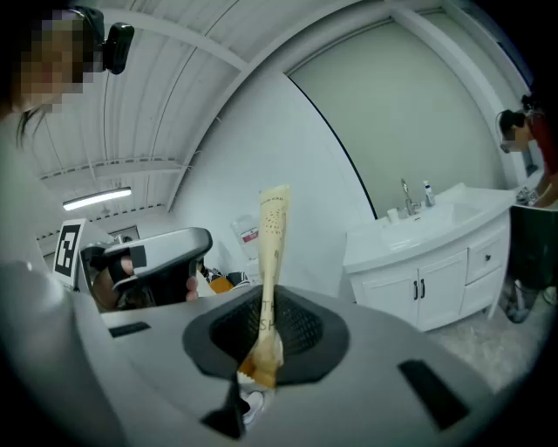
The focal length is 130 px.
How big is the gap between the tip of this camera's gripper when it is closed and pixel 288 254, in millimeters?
1261

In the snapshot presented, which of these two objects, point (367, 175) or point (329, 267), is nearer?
point (367, 175)

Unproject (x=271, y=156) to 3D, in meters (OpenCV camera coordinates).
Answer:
(-0.048, -0.623, 1.165)

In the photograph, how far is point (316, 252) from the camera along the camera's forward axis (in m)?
1.15

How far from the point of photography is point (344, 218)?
37.96 inches

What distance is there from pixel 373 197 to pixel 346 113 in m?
0.75

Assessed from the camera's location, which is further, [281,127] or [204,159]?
[204,159]

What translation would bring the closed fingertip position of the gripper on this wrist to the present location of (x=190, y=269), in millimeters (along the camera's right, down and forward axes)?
(-96, 3, 30)

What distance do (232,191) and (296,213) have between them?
0.87 m

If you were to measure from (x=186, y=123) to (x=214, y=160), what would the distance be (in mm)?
638

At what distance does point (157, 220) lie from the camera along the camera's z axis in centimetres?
262.9

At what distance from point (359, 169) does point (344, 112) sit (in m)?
0.52

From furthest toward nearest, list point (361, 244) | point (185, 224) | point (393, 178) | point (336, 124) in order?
point (185, 224) → point (336, 124) → point (393, 178) → point (361, 244)

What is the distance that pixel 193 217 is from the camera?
2.30 meters

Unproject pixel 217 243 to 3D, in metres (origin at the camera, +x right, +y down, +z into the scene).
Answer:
(-0.953, 0.331, 2.002)

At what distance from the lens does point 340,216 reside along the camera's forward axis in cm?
97.7

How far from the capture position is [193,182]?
6.545 feet

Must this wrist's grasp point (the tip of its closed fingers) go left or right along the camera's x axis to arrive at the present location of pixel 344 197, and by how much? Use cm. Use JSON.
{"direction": "right", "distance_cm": 52.8}

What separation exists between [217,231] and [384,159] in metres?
2.18

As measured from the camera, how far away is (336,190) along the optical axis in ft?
3.13

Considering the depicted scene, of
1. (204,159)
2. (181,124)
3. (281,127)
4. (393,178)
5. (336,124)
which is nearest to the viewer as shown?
(393,178)

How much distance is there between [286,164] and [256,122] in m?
0.58

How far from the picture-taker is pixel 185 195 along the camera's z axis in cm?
228.2

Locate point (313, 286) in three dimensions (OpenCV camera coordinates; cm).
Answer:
(37.9, 66.2, 125.0)

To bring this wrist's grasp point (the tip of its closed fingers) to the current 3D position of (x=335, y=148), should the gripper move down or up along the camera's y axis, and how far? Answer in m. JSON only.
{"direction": "up", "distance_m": 0.612}

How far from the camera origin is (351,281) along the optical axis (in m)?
0.58

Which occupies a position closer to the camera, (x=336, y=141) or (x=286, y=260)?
(x=336, y=141)
